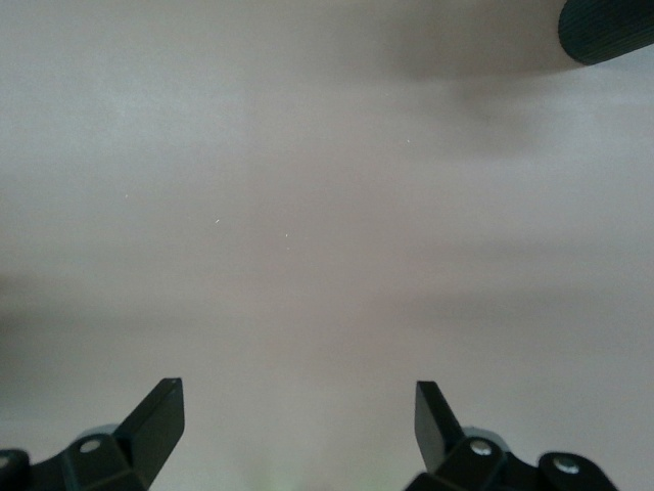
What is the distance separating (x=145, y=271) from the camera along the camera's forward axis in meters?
0.576

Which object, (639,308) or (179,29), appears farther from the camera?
(639,308)

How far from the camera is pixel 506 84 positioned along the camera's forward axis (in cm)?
51.4

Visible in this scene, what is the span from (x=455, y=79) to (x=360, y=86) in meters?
0.124

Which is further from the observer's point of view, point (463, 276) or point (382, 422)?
point (382, 422)

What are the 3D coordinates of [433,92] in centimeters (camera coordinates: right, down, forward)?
(13.7, -20.3, 51.8)

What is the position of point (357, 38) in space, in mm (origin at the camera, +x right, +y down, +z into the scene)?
(35, -268, 505)

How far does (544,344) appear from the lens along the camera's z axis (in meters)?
0.592

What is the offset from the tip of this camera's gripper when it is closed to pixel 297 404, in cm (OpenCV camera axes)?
(-3.9, 18.8, 45.7)

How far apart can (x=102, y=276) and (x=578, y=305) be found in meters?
0.704

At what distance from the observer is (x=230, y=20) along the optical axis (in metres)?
0.502

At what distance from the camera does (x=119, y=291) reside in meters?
0.584

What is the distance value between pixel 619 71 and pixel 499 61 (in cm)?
15.8

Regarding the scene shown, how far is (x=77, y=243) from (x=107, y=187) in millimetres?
98

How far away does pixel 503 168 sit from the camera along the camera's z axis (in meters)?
0.538

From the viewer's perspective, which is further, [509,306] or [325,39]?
[509,306]

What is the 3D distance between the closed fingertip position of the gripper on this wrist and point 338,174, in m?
0.411

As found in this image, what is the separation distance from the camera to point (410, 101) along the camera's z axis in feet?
1.708

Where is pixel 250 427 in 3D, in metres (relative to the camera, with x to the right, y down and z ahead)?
(-0.126, 0.288, 0.631)

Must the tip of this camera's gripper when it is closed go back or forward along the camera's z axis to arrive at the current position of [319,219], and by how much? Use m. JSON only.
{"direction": "forward", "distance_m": 0.392}

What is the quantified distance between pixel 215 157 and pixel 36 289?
34.1 centimetres

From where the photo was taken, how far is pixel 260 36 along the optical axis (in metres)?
0.506

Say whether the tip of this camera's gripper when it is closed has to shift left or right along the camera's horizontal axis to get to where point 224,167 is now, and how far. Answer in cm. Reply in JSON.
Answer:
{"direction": "left", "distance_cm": 13.4}

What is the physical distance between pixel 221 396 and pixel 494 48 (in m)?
0.632

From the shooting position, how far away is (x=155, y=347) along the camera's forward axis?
0.603 metres
